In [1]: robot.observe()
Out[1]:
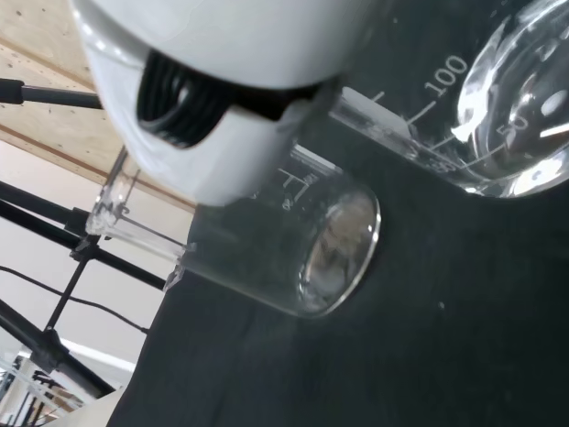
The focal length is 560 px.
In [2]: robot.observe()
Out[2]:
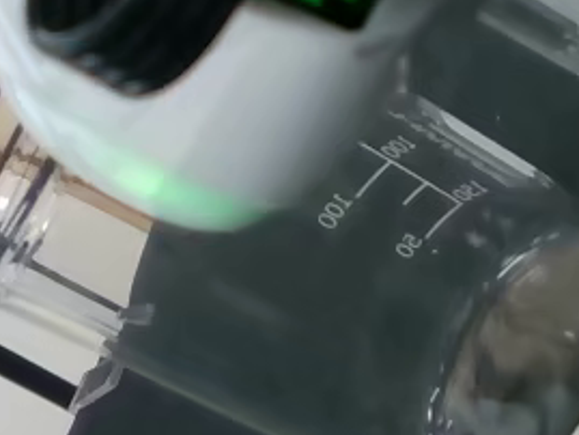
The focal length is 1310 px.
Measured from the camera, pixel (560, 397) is 220 millimeters away.
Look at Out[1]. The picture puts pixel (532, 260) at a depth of 140 millimeters.
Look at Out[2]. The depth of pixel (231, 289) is 214 millimeters.
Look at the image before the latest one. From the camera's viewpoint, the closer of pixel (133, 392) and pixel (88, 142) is pixel (133, 392).
